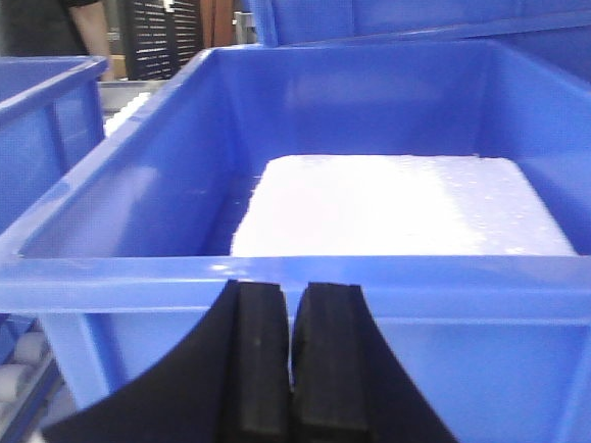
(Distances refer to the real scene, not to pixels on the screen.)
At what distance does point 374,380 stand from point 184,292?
0.107 meters

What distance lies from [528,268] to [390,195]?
0.266 m

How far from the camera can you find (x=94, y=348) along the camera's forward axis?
200 millimetres

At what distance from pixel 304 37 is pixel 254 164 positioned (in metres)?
0.168

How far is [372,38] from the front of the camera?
0.596 meters

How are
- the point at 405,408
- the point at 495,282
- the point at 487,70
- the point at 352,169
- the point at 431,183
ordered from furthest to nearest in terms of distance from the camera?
the point at 487,70 > the point at 352,169 > the point at 431,183 > the point at 495,282 > the point at 405,408

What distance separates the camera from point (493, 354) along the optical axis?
0.200 m

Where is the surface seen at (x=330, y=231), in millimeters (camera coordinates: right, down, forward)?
(27, 7, 391)

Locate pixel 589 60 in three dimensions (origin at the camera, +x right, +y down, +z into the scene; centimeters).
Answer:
(34.1, -18.7, 59.8)

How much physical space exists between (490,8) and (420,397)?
59.7 centimetres

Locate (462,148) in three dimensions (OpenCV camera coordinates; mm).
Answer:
(203, -89, 622)

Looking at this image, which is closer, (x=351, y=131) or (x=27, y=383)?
(x=27, y=383)

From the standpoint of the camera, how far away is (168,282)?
0.178 meters

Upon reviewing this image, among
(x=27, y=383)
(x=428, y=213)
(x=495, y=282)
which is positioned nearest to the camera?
(x=495, y=282)

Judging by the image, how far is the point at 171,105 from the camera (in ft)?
1.321

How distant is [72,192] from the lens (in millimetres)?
246

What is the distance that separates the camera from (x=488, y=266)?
0.182 metres

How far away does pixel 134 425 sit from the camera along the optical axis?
0.223ft

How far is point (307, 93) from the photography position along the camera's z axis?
0.609m

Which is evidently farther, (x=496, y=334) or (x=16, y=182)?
(x=16, y=182)

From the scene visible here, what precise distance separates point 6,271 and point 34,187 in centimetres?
28.9

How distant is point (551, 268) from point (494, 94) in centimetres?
43.2

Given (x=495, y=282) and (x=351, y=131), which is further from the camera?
(x=351, y=131)
